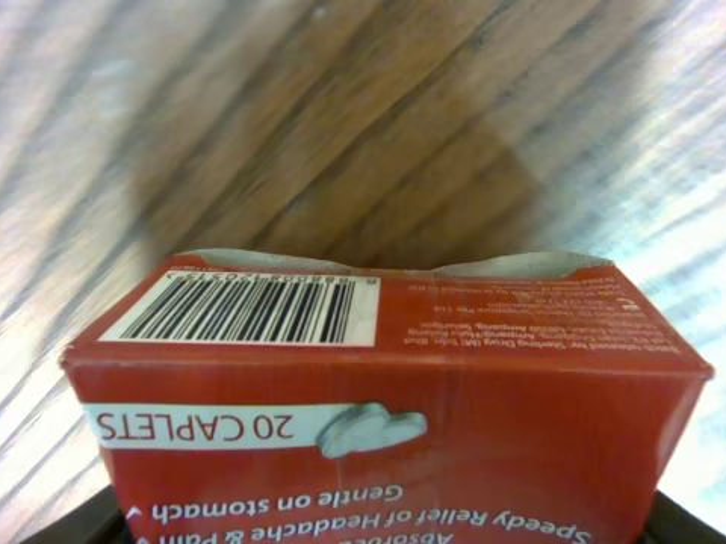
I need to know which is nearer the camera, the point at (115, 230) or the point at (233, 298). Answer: point at (233, 298)
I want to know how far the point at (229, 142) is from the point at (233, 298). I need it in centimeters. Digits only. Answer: 3.4
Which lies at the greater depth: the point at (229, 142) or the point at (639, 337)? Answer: point at (229, 142)
